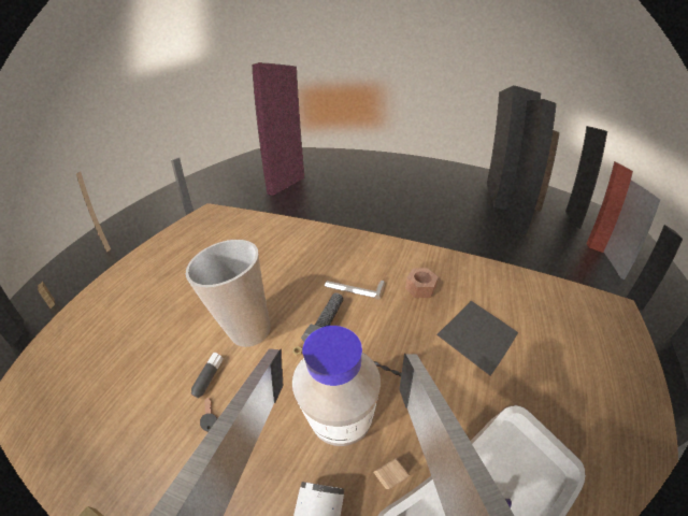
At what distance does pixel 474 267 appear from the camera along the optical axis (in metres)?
0.36

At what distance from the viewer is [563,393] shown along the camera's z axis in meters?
0.16

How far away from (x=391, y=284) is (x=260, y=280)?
0.603ft

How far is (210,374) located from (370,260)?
278mm

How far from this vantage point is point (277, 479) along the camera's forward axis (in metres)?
0.14

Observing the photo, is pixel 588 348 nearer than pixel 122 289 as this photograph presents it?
Yes

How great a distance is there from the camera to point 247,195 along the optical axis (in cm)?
256.5

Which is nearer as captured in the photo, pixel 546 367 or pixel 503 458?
pixel 503 458

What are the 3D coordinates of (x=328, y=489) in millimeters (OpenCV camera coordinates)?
(-11, 160, 114)

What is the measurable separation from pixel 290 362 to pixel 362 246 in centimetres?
23.8

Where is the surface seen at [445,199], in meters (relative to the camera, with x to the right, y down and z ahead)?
(1.044, -0.602, 2.306)

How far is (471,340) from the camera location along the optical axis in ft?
0.81

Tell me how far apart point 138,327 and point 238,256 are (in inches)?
8.57

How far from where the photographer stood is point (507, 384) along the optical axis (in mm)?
195

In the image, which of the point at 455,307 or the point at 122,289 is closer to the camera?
the point at 455,307

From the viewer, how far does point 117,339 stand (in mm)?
238

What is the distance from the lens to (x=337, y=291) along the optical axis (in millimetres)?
328
